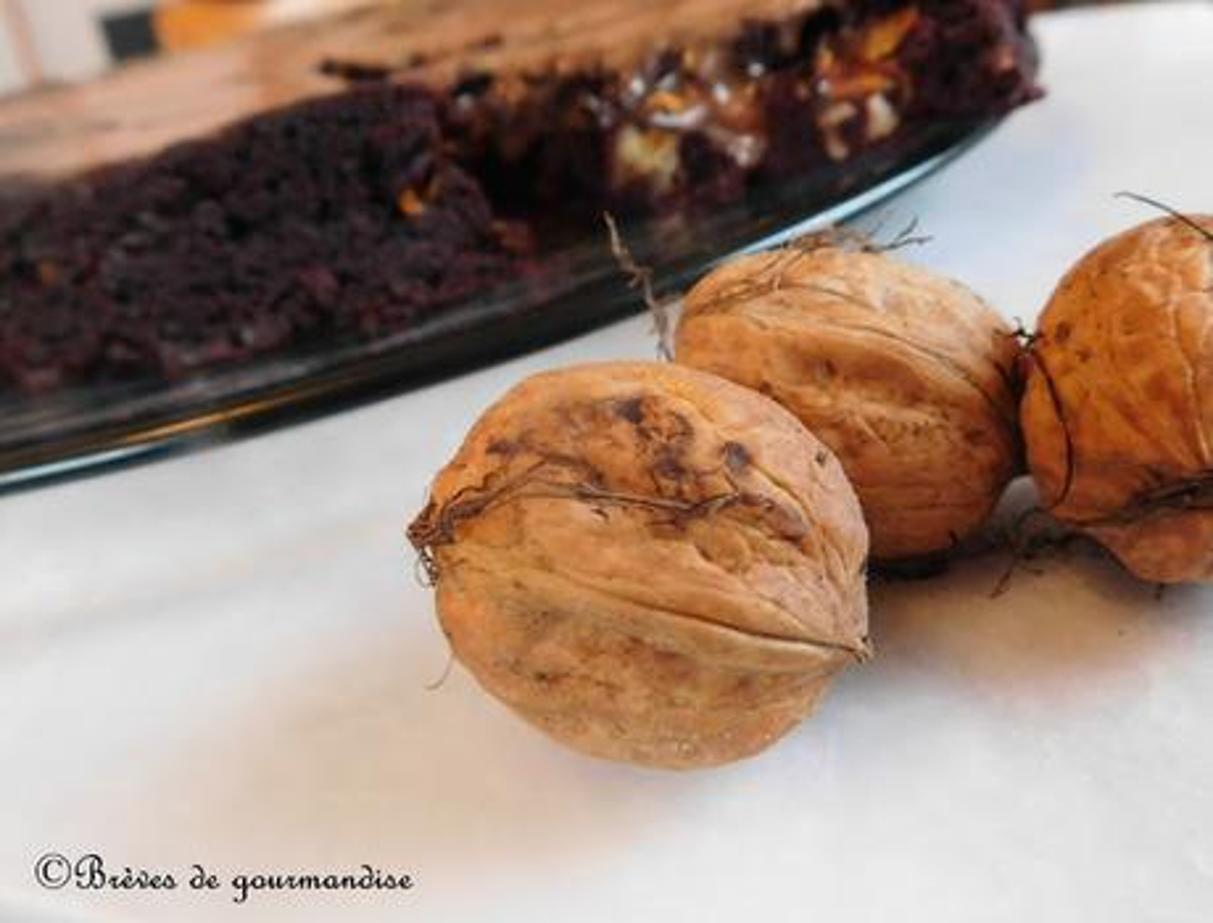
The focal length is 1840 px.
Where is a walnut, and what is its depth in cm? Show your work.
Position in the image: (647, 560)
Edges: (436, 481), (863, 644)
Apparent size = √((863 - 436)² + (644 - 481)²) = 457 px
Real size ≈ 4.0 cm
Depth = focal length · real size / apparent size = 1840 · 4.0 / 457 = 16.1 cm
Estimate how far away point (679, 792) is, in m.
0.172
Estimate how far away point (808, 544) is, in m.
0.161
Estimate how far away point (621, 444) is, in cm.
16.3
